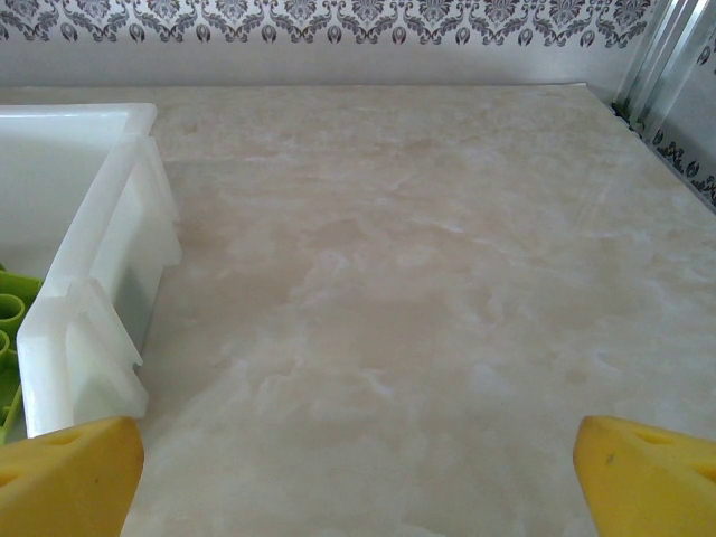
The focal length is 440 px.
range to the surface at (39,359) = 11.9 cm
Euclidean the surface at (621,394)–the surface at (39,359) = 22.3 cm
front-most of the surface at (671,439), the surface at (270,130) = The surface at (671,439)
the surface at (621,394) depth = 19.7 cm
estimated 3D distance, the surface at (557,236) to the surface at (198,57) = 35.6 cm
